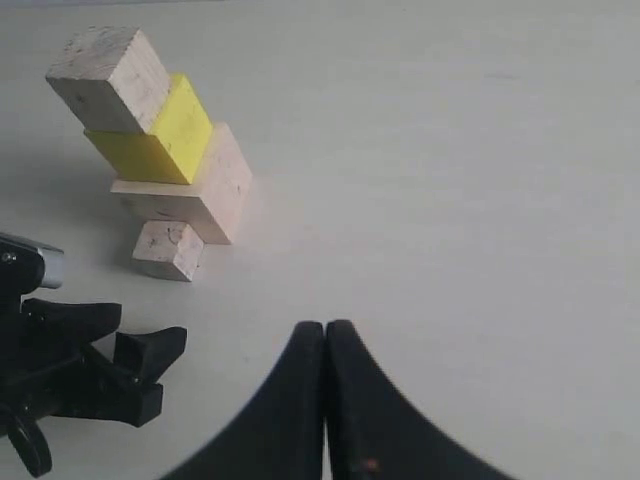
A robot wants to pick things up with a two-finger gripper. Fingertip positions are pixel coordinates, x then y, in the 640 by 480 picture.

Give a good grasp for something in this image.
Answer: [[68, 125], [171, 57]]

